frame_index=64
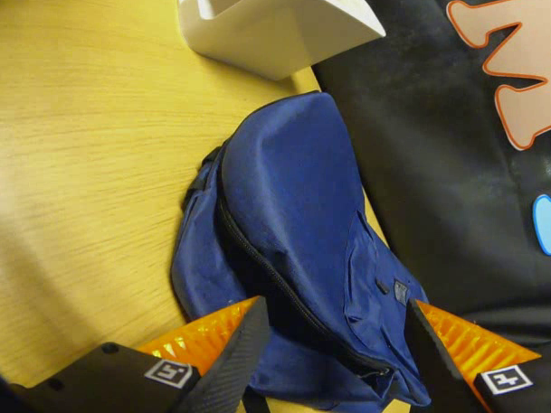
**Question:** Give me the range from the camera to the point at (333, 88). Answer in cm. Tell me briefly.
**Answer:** Roughly 53.5 centimeters from the viewpoint.

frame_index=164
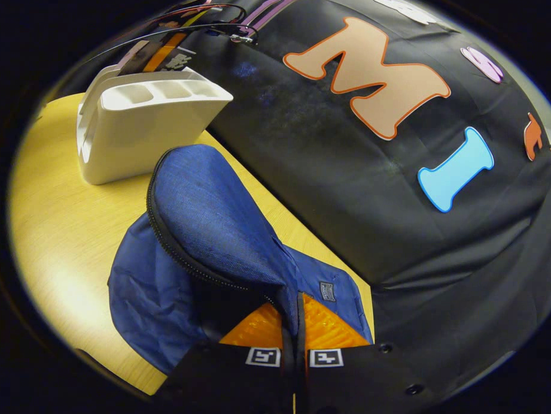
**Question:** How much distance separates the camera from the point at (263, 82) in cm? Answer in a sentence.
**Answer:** That's 39.2 centimeters.

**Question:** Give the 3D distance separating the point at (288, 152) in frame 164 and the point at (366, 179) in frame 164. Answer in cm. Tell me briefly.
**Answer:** 20.7 centimeters or so.

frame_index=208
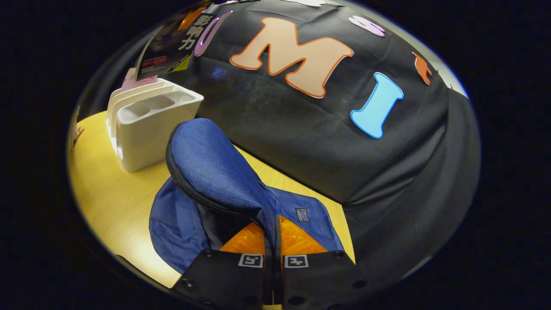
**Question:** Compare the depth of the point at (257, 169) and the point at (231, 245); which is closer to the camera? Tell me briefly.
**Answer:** The point at (231, 245).

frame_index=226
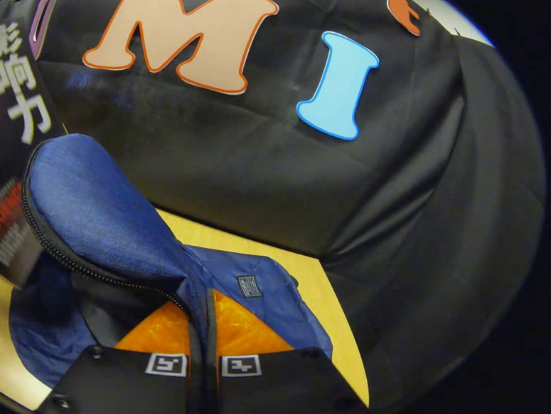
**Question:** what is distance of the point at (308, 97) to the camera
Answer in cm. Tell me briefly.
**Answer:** Approximately 42.5 centimeters.

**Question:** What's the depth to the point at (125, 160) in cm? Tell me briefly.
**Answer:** 39.8 centimeters from the camera.

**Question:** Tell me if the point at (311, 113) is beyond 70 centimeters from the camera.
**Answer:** no

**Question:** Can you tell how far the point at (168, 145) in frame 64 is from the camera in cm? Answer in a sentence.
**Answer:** That's 19.6 centimeters.

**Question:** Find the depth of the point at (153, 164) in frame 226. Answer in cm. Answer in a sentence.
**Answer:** Its depth is about 41.7 centimeters.

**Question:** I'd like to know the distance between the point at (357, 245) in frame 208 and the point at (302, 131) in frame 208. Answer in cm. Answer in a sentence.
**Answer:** I'd say 79.7 centimeters.

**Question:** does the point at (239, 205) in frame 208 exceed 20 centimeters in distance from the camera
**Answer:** no

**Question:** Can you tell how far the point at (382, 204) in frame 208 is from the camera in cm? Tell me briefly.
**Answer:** Depth: 49.6 centimeters.

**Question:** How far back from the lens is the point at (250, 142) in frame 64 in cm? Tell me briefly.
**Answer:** Maybe 17.0 centimeters.

